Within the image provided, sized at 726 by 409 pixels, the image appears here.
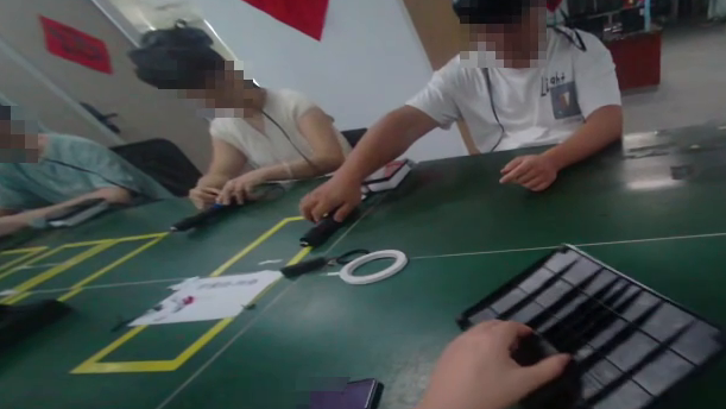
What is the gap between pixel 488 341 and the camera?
0.25m

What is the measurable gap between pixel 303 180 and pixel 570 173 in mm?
956

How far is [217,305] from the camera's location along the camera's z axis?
0.78 metres

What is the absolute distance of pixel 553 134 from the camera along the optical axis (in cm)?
102.6

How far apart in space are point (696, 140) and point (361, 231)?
0.81 m

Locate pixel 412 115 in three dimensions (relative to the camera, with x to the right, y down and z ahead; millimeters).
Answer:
(127, -295, 1084)

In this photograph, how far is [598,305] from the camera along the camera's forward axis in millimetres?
262

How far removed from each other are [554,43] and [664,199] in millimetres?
694

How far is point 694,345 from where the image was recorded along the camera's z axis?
173 millimetres

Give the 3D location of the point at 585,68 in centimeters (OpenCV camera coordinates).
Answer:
(53.0, -47.3, 94.0)

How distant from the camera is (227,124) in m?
1.82

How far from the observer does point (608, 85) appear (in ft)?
3.01

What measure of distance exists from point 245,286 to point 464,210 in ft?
1.45

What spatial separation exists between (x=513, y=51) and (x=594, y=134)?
0.28 m

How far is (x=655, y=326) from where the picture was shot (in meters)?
0.21

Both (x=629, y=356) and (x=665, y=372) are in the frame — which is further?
(x=629, y=356)

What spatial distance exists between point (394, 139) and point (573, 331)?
851mm

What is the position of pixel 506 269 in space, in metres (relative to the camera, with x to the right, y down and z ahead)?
(0.193, 0.118, 0.533)

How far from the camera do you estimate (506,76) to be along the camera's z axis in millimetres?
1108
